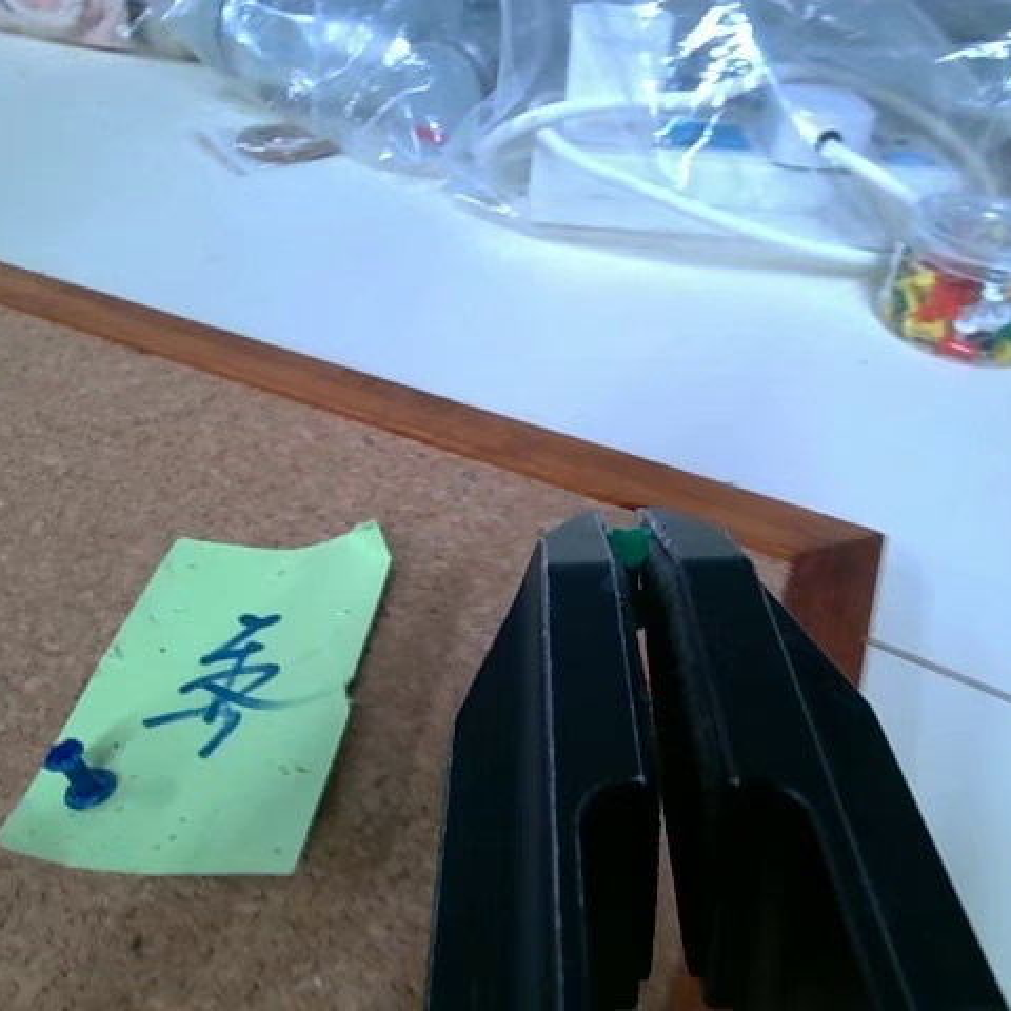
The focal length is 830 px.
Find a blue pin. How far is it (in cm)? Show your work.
Pixel: (72, 778)
Endpoints: (50, 750), (102, 802)
Size in pixels = √((102 − 50)² + (802 − 750)²) = 74 px
Physical size ≈ 1.2 cm
Depth = focal length × physical size ÷ size in pixels = 830 × 1.2 ÷ 74 = 13.5 cm
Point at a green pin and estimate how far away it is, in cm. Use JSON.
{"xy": [628, 546], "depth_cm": 8.8}
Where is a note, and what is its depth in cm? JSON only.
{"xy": [213, 704], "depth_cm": 14.9}
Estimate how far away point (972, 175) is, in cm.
32.0
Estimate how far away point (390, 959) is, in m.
0.119
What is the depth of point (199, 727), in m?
0.145
